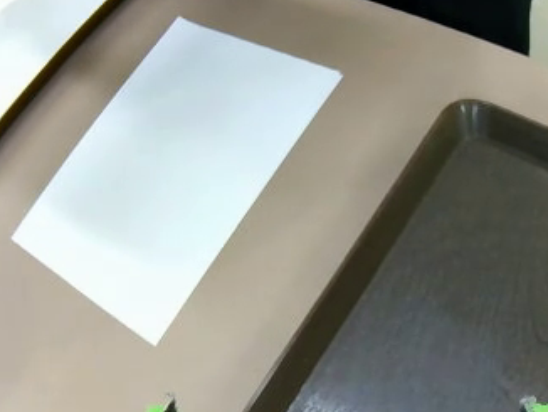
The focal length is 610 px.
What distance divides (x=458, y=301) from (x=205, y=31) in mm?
390

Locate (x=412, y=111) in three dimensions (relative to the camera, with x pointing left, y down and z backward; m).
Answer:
(-0.120, -0.083, -0.517)

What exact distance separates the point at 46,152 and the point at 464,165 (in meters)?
0.422

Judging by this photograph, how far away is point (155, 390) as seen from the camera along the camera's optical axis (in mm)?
464

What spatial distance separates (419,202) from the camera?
46.8 centimetres

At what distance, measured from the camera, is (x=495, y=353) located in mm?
401

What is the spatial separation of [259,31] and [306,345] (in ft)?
1.105

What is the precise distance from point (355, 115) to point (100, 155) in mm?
255

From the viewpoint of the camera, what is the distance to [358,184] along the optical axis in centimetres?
49.9

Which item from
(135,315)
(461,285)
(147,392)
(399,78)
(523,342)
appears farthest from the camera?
(399,78)

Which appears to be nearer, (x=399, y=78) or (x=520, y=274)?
(x=520, y=274)

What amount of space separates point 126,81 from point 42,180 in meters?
0.136

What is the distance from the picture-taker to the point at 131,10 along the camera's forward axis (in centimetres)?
68.6

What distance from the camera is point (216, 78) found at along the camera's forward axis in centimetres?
59.6

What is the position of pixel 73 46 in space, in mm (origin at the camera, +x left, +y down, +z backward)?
(236, -185, -667)

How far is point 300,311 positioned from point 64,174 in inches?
11.46

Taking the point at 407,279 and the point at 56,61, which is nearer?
the point at 407,279

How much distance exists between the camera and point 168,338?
481 mm

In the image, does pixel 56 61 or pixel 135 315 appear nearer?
pixel 135 315

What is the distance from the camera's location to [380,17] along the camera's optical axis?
578 millimetres

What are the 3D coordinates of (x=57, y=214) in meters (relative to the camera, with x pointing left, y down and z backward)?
(0.213, 0.007, -0.573)

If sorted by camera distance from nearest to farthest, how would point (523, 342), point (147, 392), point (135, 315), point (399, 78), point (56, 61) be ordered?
1. point (523, 342)
2. point (147, 392)
3. point (135, 315)
4. point (399, 78)
5. point (56, 61)

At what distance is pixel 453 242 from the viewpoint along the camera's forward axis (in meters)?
0.447
